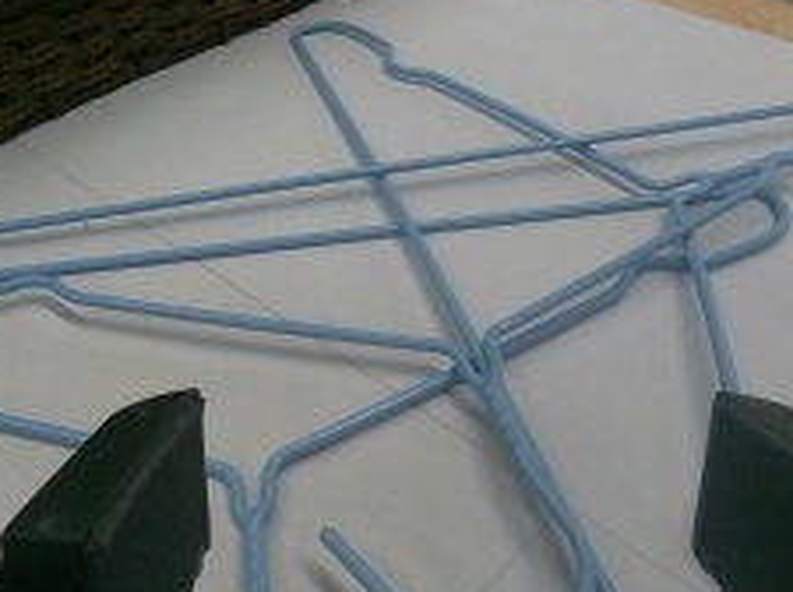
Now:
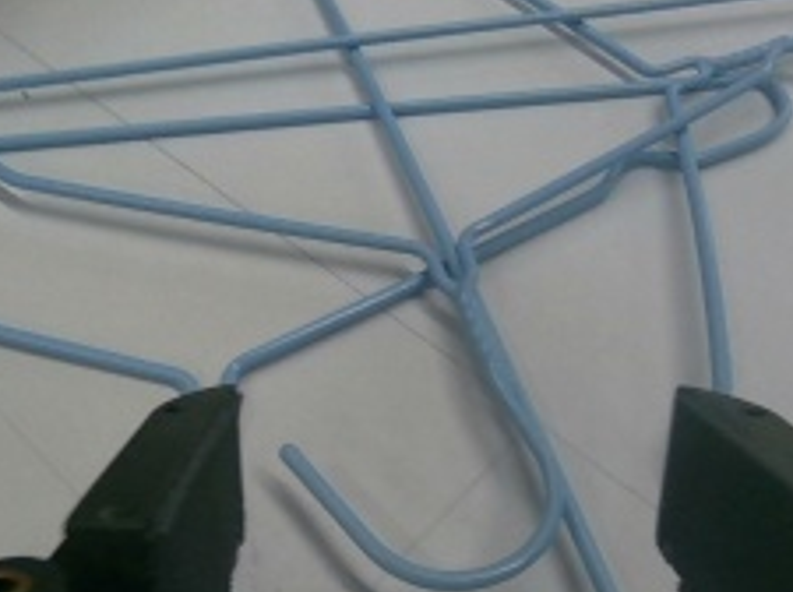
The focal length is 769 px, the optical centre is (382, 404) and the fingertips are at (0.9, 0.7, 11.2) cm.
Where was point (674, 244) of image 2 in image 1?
[689, 338]
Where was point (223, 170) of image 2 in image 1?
[264, 285]
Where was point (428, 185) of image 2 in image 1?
[453, 291]
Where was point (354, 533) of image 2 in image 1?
out of view
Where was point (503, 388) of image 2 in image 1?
[532, 472]
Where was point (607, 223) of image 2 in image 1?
[624, 322]
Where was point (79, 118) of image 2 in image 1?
[134, 244]
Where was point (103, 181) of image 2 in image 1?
[156, 297]
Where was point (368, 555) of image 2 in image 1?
out of view
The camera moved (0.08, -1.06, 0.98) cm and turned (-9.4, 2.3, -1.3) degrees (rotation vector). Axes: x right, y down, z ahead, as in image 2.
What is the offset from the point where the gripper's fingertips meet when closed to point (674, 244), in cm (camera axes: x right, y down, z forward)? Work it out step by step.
In image 1: (689, 338)
Lens distortion: small
With the camera's turn undone = (689, 338) rotated by (9.4, -2.3, 1.3) degrees = (664, 217)
Disparity in y = 217 − 244 = -27 px
Pixels from centre = 217 − 404 = -187 px
Depth = (focal length × move down − pixels from centre × move ahead) ÷ disparity = (769 × (-1.06) − (-187) × 0.98) ÷ (-27) = (-815.14 − (-183.26)) ÷ (-27) = -631.88 ÷ (-27) = 23.4 cm
Right of the camera = (x − centre x) × depth ÷ focal length = (674 − 382) × 23.4 ÷ 769 = 8.9 cm
Down from the camera = (y − centre y) × depth ÷ focal length = (244 − 404) × 23.4 ÷ 769 = -4.9 cm
From the fingertips = (right, down, depth) − fingertips = (8.9, -4.9, 23.4) − (0.9, 0.7, 11.2) = (8.0, -5.6, 12.2) cm
Between the fingers? no
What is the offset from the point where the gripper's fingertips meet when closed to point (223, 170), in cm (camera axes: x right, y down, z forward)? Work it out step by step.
In image 1: (264, 285)
Lens distortion: small
With the camera's turn undone = (264, 285) rotated by (9.4, -2.3, 1.3) degrees = (231, 147)
Disparity in y = 147 − 170 = -23 px
Pixels from centre = 147 − 404 = -257 px
Depth = (focal length × move down − pixels from centre × move ahead) ÷ disparity = (769 × (-1.06) − (-257) × 0.98) ÷ (-23) = (-815.14 − (-251.86)) ÷ (-23) = -563.28 ÷ (-23) = 24.5 cm
Right of the camera = (x − centre x) × depth ÷ focal length = (223 − 382) × 24.5 ÷ 769 = -5.1 cm
Down from the camera = (y − centre y) × depth ÷ focal length = (170 − 404) × 24.5 ÷ 769 = -7.5 cm
From the fingertips = (right, down, depth) − fingertips = (-5.1, -7.5, 24.5) − (0.9, 0.7, 11.2) = (-6.0, -8.2, 13.3) cm
Between the fingers? no
